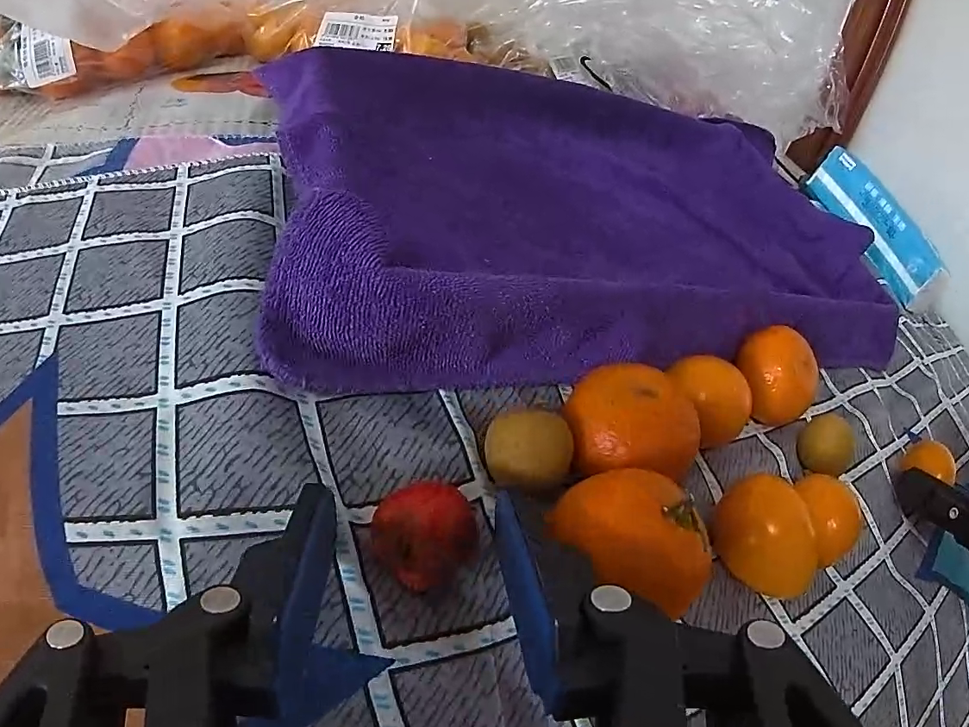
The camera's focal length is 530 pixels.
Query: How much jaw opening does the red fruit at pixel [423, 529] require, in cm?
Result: 2.4
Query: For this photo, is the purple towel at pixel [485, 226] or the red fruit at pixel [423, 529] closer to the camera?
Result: red fruit
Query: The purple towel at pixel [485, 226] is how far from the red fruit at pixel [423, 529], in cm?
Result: 14.4
